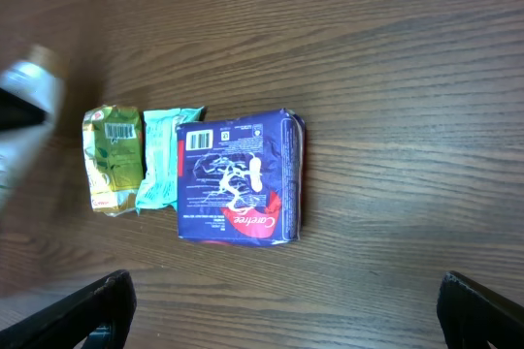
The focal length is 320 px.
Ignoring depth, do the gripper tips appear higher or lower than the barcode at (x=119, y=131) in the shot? Lower.
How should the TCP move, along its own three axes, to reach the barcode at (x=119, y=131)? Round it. 18 cm to the left, 3 cm down and 26 cm forward.
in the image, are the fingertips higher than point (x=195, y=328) Yes.
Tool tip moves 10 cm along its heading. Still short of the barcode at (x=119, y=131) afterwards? Yes.
